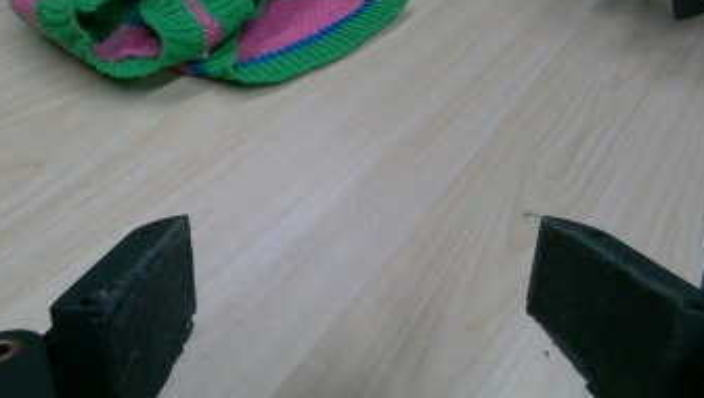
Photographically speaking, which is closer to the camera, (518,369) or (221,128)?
(518,369)

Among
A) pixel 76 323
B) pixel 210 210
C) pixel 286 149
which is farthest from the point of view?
pixel 286 149

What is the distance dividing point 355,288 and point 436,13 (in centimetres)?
21.1

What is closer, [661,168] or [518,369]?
[518,369]

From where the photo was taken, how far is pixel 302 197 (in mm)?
188

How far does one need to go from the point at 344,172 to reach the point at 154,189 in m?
0.079

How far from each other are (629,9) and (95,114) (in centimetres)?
36.8

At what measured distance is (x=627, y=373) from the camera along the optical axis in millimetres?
72

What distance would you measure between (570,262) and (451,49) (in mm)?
218

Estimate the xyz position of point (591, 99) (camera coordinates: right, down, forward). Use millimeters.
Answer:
(136, -56, 268)

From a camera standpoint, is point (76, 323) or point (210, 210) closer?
point (76, 323)

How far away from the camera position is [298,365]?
144mm

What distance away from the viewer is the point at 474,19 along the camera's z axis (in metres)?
0.304

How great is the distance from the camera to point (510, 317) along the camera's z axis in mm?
169

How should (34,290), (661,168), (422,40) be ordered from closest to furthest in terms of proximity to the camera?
(34,290), (661,168), (422,40)

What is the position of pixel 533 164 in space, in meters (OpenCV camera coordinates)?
(0.087, -0.016, 0.225)

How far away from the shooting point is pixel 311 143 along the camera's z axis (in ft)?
0.683

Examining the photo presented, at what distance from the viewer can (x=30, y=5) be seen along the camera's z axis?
193mm

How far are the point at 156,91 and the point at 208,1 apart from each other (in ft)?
0.165

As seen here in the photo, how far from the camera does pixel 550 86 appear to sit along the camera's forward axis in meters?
0.269

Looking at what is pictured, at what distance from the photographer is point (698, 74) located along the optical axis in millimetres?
306

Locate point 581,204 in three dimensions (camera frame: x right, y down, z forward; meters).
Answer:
(0.104, 0.003, 0.213)

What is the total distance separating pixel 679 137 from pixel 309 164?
0.206 metres
